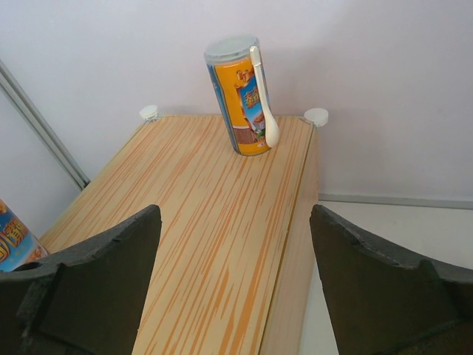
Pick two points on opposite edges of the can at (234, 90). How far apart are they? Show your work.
Physical size ~ 14.8 cm
Opposite edges: (230, 37), (241, 154)
Size in pixels = sqrt((241 - 230)**2 + (154 - 37)**2) = 118 px
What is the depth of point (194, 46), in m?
0.55
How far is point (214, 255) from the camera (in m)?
0.29
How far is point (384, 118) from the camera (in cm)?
56.6
